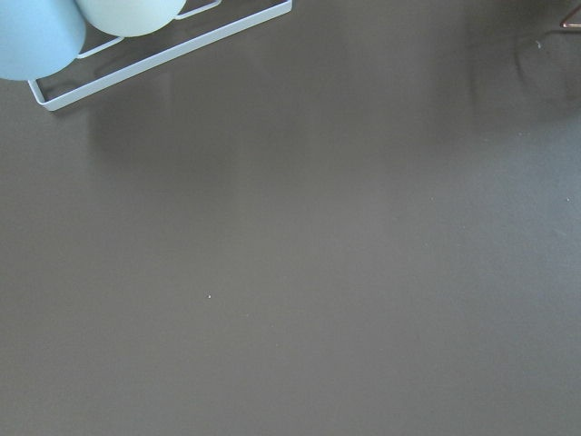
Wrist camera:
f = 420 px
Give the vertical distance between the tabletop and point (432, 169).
Its height is 0 millimeters.

